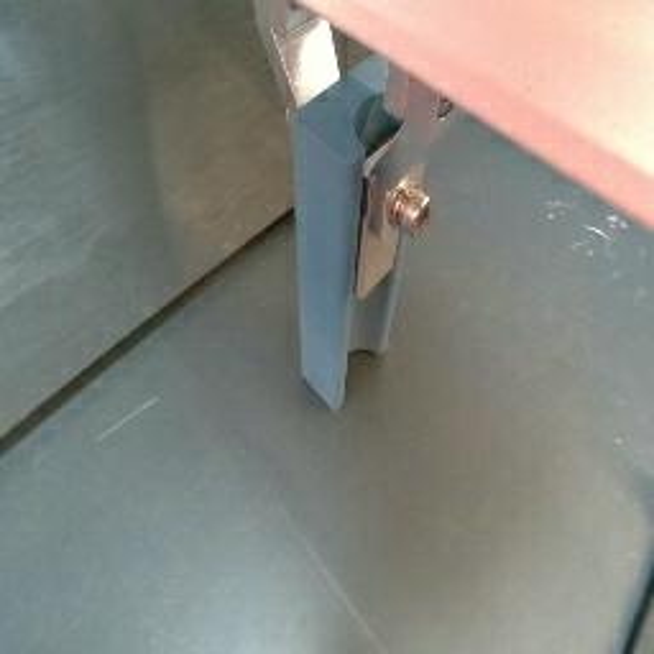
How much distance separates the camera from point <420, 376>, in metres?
about 0.187 metres
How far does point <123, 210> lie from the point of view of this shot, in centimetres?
about 19.4 centimetres
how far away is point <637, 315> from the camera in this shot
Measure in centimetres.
about 19.9 centimetres
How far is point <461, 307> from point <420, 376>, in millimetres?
about 40 millimetres
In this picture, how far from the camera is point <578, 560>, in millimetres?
about 147 millimetres
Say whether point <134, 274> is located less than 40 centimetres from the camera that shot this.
yes
